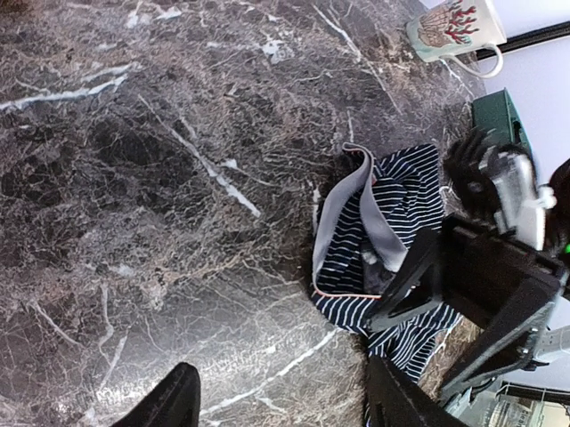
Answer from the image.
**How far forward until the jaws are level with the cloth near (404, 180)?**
238 mm or so.

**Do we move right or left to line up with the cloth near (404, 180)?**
Right for the cloth near (404, 180).

